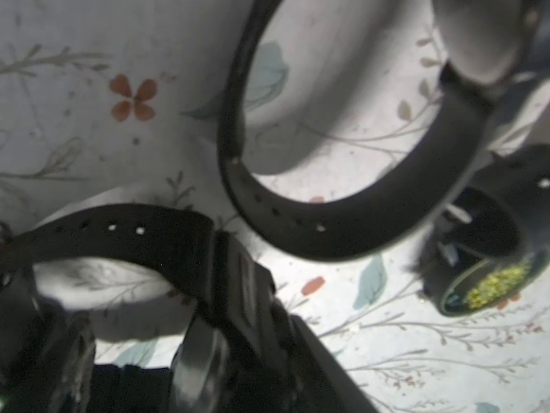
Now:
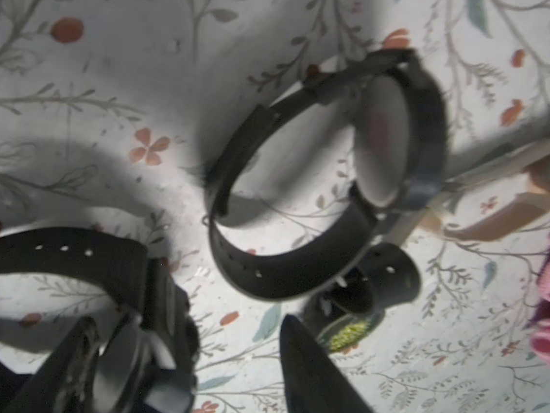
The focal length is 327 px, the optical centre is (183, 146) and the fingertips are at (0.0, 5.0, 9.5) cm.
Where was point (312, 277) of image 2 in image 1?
[402, 216]
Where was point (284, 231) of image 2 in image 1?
[358, 164]
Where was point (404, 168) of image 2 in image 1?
out of view
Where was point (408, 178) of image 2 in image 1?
[532, 10]
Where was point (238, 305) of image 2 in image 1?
[319, 269]
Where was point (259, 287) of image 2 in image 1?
[317, 244]
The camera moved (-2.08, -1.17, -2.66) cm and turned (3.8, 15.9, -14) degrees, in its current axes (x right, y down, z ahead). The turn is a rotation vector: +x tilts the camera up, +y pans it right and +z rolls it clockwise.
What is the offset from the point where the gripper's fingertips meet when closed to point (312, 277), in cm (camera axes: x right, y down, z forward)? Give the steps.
Same point in image 1: (402, 216)
Lens distortion: small
Without the rotation = (402, 216) rotated by (-3.8, -15.9, 14) degrees = (270, 265)
Disparity in x = 270 - 312 = -42 px
Pixels from centre = 270 - 183 = 87 px
Depth = (focal length · move right - pixels from centre · move ahead) / disparity = (327 · (-2.08) - 87 · (-2.66)) / (-42) = (-680.16 - (-231.42)) / (-42) = -448.74 / (-42) = 10.7 cm
Right of the camera ≈ 4.2 cm
Down from the camera ≈ 4.0 cm
From the fingertips = (right, down, depth) - fingertips = (4.2, 4.0, 10.7) - (0.0, 5.0, 9.5) = (4.2, -1.0, 1.2) cm
Is that point where the fingertips would close? no
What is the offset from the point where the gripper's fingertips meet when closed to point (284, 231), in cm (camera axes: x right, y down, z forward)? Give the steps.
Same point in image 1: (358, 164)
Lens distortion: small
Without the rotation = (358, 164) rotated by (-3.8, -15.9, 14) degrees = (245, 211)
Disparity in x = 245 - 284 = -39 px
Pixels from centre = 245 - 183 = 62 px
Depth = (focal length · move right - pixels from centre · move ahead) / disparity = (327 · (-2.08) - 62 · (-2.66)) / (-39) = (-680.16 - (-164.92)) / (-39) = -515.24 / (-39) = 13.2 cm
Right of the camera ≈ 4.1 cm
Down from the camera ≈ 3.2 cm
From the fingertips = (right, down, depth) - fingertips = (4.1, 3.2, 13.2) - (0.0, 5.0, 9.5) = (4.1, -1.8, 3.7) cm
Is that point where the fingertips would close? no
